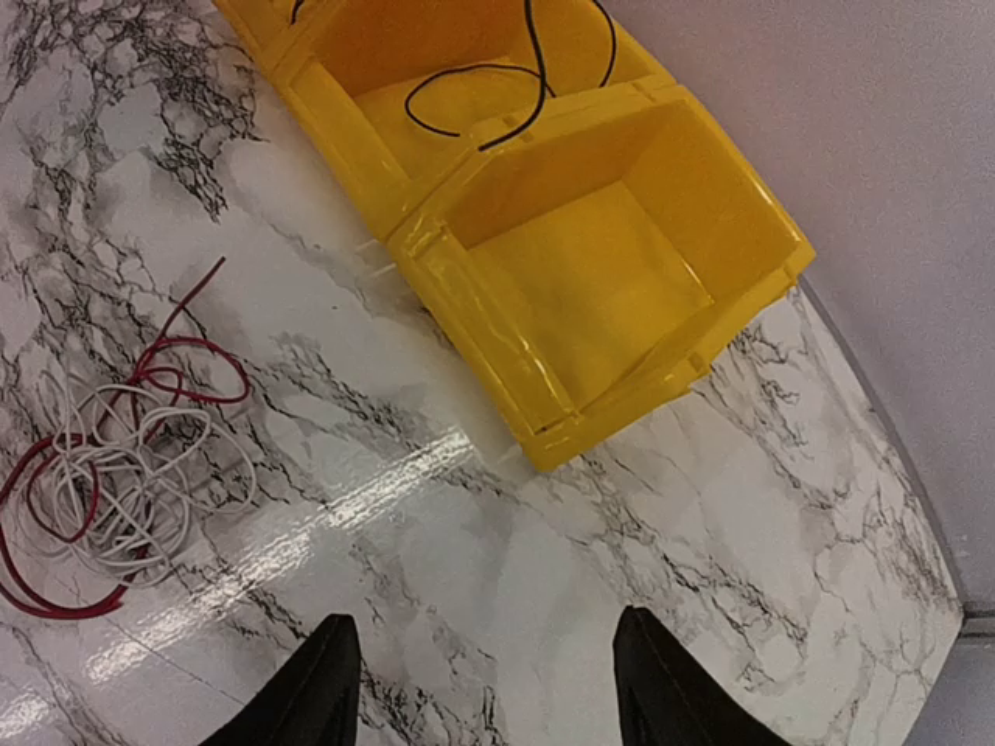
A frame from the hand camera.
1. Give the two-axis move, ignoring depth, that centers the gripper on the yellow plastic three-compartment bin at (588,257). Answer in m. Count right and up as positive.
[+0.057, +0.017]
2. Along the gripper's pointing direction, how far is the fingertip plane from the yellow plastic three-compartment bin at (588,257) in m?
0.224
